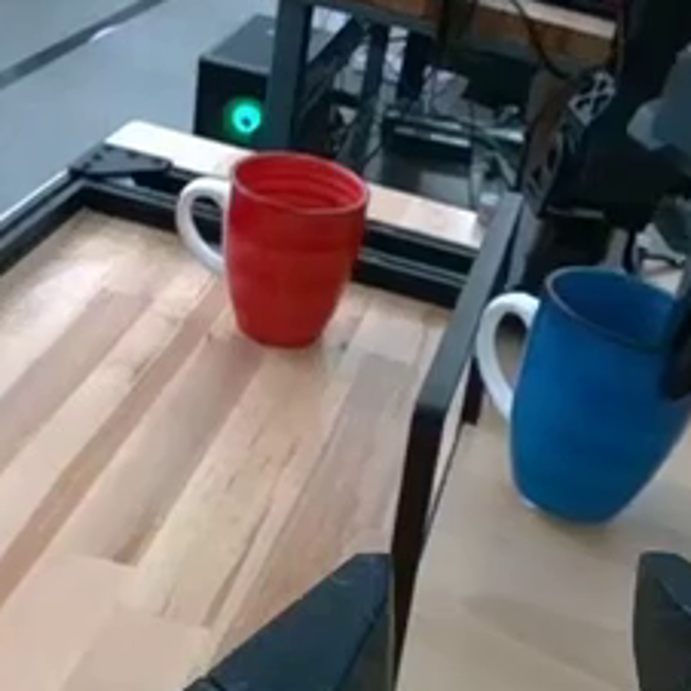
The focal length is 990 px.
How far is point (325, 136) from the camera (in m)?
2.319
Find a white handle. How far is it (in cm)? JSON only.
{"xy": [209, 188], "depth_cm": 62.3}
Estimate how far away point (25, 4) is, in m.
3.717
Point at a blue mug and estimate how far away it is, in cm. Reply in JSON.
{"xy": [597, 420], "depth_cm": 44.6}
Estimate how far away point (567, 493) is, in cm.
47.8
